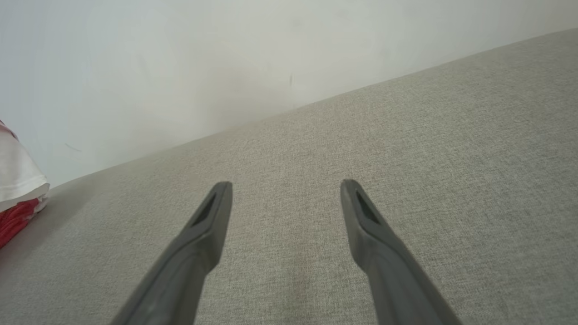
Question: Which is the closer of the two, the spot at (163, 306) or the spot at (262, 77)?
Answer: The spot at (163, 306) is in front.

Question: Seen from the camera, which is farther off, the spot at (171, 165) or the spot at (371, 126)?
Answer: My answer is the spot at (171, 165).

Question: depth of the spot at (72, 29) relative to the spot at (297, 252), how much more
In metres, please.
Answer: 0.312 m farther.

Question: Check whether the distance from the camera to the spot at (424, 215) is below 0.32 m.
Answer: Yes

